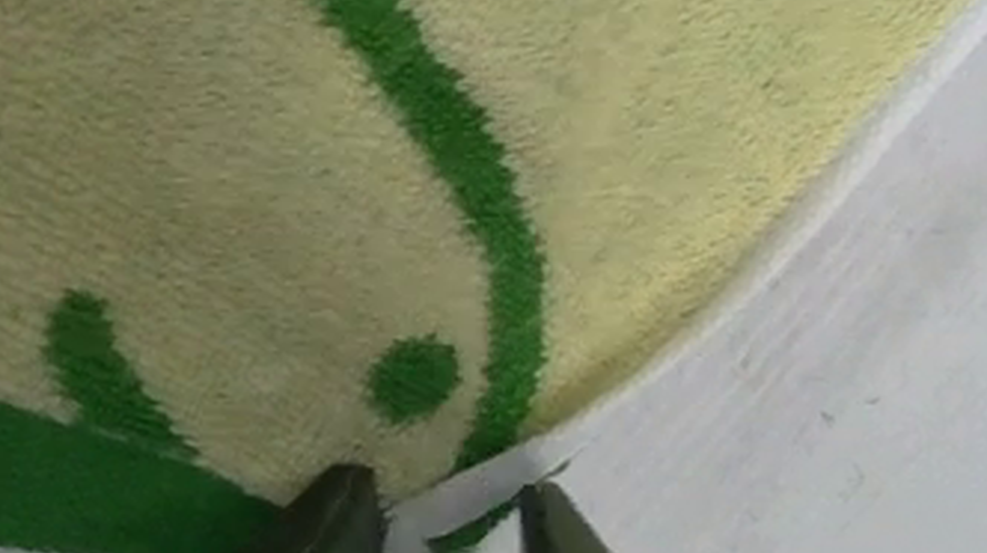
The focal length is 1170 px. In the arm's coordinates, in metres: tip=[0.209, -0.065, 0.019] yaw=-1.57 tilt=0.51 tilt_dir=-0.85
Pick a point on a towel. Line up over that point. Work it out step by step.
Towel: at (185, 75)
Going straight down, the gripper lands at: (425, 476)
Error right in the picture ≈ -0.024 m
Error up in the picture ≈ 0.057 m
Picture right, in the arm's axes = (cos(yaw), sin(yaw)) = (cos(-1.57), sin(-1.57)) = (0.001, -1.000)
Picture up, in the arm's axes = (-sin(yaw), cos(yaw)) = (1.000, 0.001)
Move = error right * picture right + error up * picture up = -0.024 * (0.001, -1.000) + 0.057 * (1.000, 0.001) = (0.057, 0.024) m
Target = tip + move = (0.209, -0.065) + (0.057, 0.024) = (0.266, -0.041) m
Distance to move = sqrt(0.057^2 + 0.024^2) = 0.062 m
Already lined up (within 0.02 m)? 0.062 >= 0.02, so no
